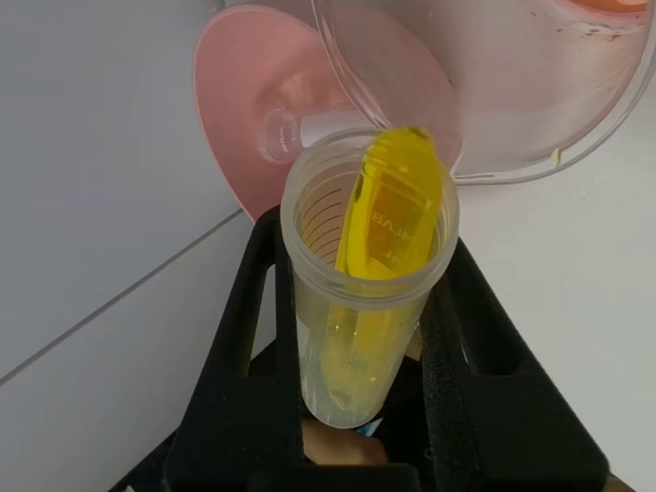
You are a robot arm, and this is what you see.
In three-dimensional space, how far apart are the spot at (407,0) and the pink bowl at (254,94) in m?
0.096
Give me the range from the camera to the spot at (552,405). (Unit: m)
0.074
Find which of the spot at (205,120) and the spot at (96,349) lies farther from the camera.
spot at (96,349)
